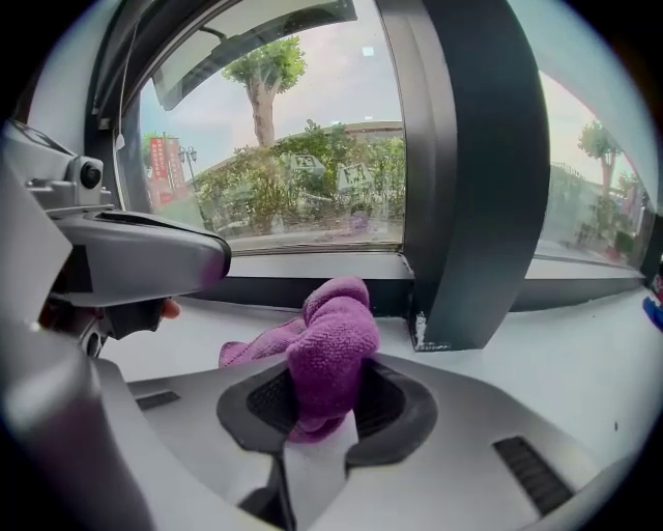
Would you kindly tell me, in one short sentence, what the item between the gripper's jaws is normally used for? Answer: It is normally used for wiping and cleaning surfaces.
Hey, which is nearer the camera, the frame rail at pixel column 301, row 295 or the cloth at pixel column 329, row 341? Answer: It's the cloth.
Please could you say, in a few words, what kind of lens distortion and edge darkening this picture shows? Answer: Wide fisheye distortion, with black corners
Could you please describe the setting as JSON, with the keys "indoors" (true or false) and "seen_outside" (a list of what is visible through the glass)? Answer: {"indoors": true, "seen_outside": ["trees", "bushes", "sky", "red banner"]}
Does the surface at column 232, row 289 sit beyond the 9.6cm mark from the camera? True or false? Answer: true
